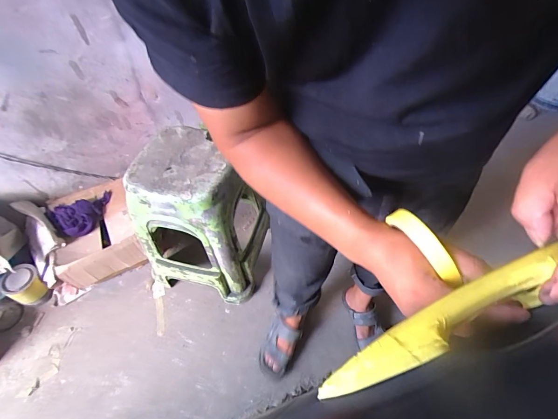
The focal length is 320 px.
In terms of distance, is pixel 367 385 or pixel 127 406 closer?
pixel 367 385

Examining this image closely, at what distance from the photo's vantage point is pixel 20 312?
1195mm

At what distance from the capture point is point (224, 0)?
210 millimetres

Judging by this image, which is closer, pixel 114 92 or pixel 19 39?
pixel 19 39

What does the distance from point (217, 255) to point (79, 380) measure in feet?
2.04

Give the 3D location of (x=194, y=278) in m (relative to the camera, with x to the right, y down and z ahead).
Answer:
(-0.282, 0.230, 1.054)

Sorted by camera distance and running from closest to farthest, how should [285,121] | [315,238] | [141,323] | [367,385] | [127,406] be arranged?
[367,385]
[285,121]
[315,238]
[127,406]
[141,323]

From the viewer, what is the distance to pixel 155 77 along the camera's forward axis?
1046 mm

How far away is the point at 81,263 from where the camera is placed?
1.08 m

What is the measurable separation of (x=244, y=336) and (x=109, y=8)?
1.07 meters

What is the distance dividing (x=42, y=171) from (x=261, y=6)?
1.31 meters

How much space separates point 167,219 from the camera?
86.5 cm

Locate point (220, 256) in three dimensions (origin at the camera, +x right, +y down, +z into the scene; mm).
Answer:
(-177, 143, 947)

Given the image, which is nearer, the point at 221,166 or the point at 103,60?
the point at 221,166

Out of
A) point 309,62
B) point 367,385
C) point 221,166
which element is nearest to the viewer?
point 367,385

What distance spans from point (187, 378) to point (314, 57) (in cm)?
106.1

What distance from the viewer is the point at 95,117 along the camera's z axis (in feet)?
3.63

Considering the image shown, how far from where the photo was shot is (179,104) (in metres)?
1.17

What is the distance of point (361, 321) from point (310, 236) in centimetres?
57.1

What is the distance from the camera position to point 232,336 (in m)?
1.08

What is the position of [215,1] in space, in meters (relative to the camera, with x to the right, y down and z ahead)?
(-0.044, -0.142, 0.216)

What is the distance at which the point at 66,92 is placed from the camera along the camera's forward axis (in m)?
1.00

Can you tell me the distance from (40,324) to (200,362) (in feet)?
2.08
